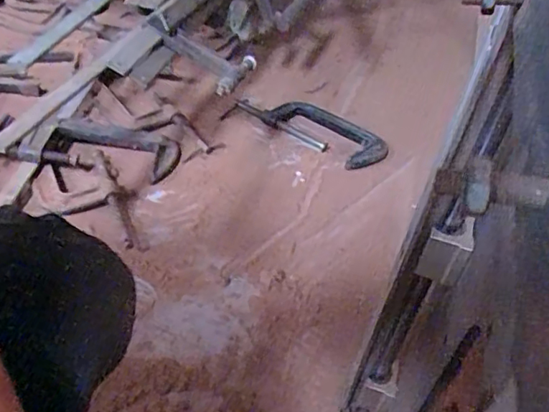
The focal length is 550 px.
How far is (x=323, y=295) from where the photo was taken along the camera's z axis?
0.766m

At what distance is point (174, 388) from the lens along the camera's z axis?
660mm

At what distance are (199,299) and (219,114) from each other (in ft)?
1.423

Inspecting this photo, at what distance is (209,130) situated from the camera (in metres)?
1.052

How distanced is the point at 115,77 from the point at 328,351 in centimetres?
66.0

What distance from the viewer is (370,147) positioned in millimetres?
1009

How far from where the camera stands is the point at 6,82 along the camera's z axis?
1.050 meters

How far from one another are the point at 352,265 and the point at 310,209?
0.132 metres

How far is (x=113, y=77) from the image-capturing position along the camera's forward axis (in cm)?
104.9

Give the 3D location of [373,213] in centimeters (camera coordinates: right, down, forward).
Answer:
(15.9, 1.2, 87.8)

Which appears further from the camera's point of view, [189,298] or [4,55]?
[4,55]

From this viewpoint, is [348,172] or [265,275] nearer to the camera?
[265,275]

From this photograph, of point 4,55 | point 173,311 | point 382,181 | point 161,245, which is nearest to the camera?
point 173,311

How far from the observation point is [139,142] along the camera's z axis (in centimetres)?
95.8

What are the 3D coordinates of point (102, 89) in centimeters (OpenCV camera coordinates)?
(-32.3, -22.0, 105.0)

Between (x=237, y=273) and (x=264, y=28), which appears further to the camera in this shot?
(x=264, y=28)

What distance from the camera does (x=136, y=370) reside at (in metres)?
0.668

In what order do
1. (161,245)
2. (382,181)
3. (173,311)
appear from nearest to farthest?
(173,311) < (161,245) < (382,181)

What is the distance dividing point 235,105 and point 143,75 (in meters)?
0.208

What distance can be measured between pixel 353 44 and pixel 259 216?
1.855 ft

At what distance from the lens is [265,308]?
2.461 feet

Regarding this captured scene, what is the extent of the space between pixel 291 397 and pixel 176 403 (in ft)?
0.443

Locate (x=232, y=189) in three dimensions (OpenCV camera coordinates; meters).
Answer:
(-0.069, -0.028, 0.916)
